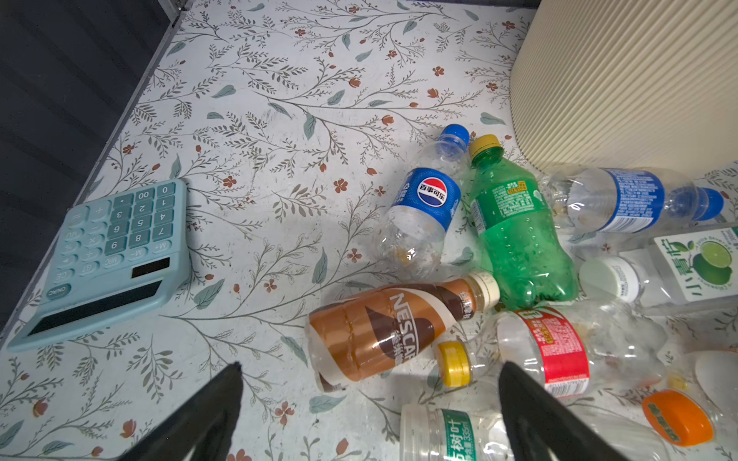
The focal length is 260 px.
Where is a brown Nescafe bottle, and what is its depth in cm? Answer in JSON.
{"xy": [367, 332], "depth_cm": 18.3}
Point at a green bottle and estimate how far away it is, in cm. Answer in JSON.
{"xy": [534, 271], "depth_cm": 20.5}
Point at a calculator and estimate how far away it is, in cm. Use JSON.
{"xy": [119, 266], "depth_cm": 23.8}
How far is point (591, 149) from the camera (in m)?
0.247
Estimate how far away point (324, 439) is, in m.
0.212
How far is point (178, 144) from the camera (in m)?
0.317
